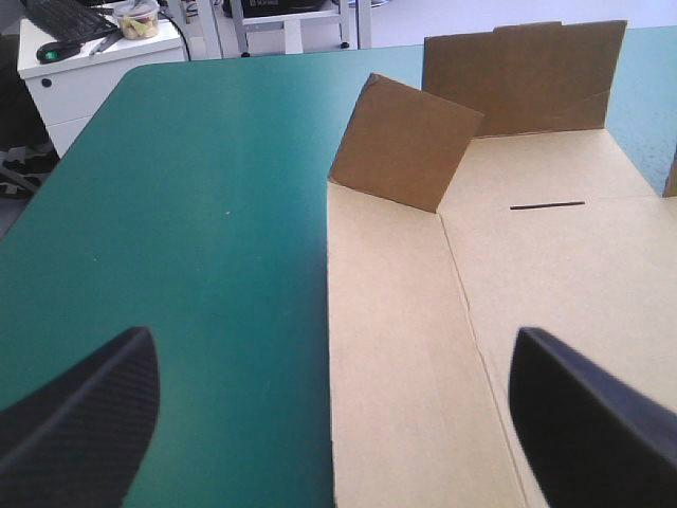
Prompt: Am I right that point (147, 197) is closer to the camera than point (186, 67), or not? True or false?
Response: True

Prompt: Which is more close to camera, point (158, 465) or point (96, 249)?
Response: point (158, 465)

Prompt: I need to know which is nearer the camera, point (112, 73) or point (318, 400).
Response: point (318, 400)

